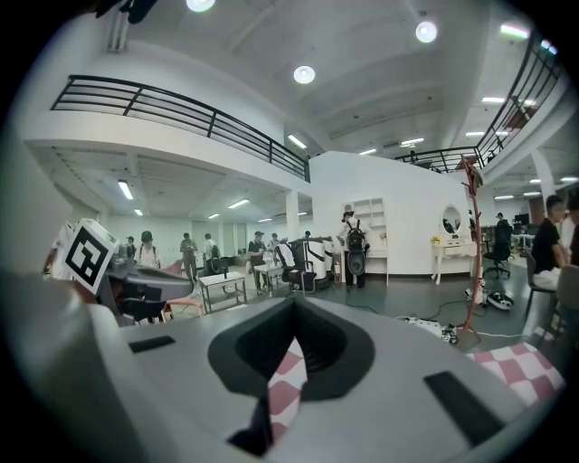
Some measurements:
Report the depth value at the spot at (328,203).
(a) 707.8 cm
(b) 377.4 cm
(b) 377.4 cm
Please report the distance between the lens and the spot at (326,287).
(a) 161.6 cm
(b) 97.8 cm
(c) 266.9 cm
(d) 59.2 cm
(c) 266.9 cm
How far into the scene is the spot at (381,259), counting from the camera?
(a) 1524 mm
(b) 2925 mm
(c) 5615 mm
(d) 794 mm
(b) 2925 mm
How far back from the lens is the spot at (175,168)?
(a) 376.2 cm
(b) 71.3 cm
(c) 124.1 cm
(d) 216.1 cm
(d) 216.1 cm
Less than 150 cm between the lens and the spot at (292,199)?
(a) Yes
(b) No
(b) No
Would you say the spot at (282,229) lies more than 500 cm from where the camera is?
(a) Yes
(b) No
(a) Yes
